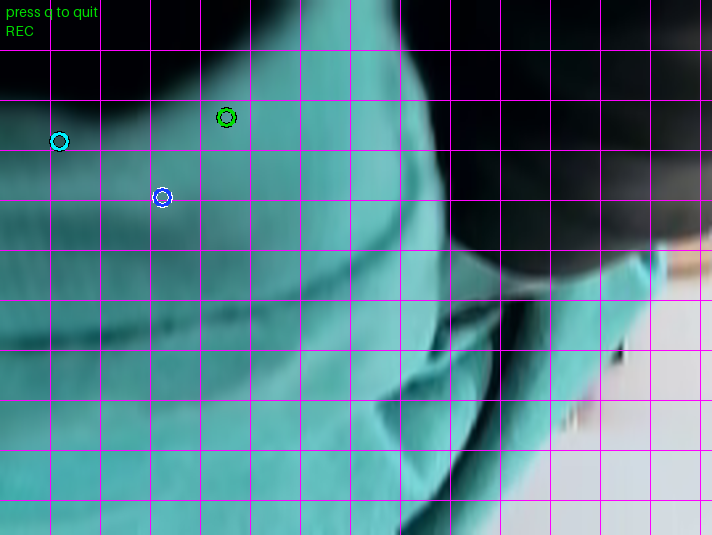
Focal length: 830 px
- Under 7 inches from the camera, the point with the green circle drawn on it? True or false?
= True.
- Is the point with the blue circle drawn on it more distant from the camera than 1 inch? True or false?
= True.
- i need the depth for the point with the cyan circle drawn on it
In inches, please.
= 3.1
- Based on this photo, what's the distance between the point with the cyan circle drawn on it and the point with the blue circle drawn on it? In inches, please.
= 0.4
